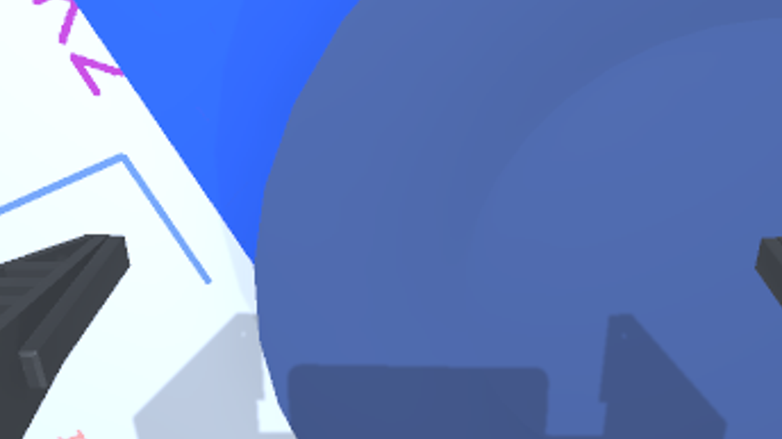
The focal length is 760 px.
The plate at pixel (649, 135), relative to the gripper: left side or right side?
right
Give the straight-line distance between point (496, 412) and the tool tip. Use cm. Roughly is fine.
about 12 cm
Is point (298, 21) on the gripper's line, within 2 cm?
no
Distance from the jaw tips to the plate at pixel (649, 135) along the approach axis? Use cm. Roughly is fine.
about 7 cm
